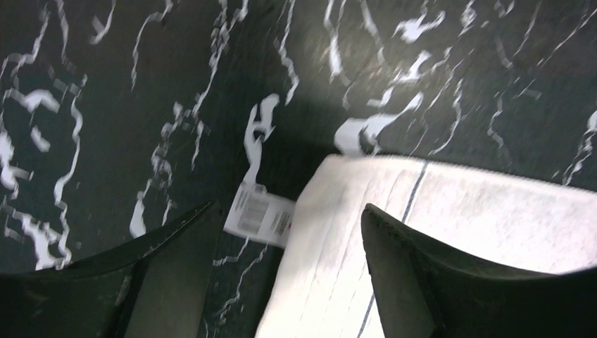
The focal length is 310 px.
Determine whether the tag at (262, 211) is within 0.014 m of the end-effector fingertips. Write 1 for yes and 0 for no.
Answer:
0
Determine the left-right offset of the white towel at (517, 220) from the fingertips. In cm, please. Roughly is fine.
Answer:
Right 14 cm.
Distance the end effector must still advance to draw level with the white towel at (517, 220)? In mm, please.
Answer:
14 mm.
